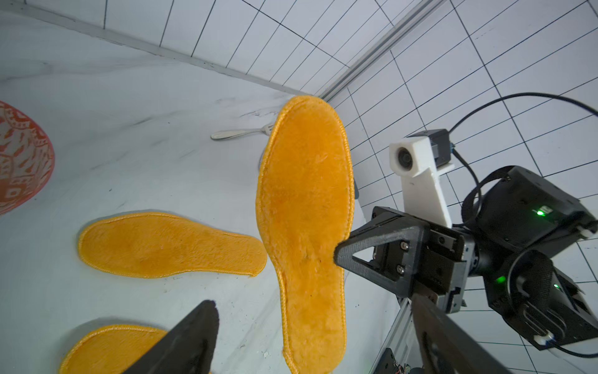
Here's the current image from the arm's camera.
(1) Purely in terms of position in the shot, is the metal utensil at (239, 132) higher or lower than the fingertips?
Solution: In the shot, the metal utensil at (239, 132) appears higher than the fingertips.
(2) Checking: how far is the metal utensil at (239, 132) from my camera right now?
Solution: Looks like 18 inches.
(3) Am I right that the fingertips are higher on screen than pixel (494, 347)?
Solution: Yes.
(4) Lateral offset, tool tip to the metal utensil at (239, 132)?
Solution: 6 inches to the left.
